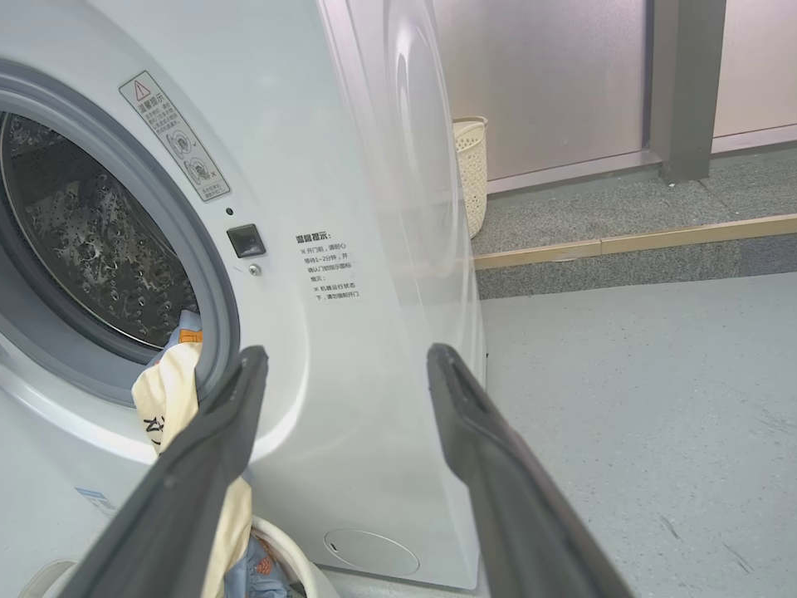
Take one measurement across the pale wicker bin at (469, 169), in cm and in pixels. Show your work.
Real size ≈ 26.7 cm
Endpoints: (469, 117), (471, 237)
Size in pixels = √((471 - 469)² + (237 - 117)²) = 120 px
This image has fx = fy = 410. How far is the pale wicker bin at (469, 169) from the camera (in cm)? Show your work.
Depth = focal length × real size / size in pixels = 410 × 26.7 / 120 = 91.2 cm
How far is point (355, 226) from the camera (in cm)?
23.4
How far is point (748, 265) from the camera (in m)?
0.77
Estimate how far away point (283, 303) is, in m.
0.30
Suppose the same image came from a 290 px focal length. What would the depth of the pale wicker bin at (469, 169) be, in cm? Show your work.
Depth = focal length × real size / size in pixels = 290 × 26.7 / 120 = 64.5 cm
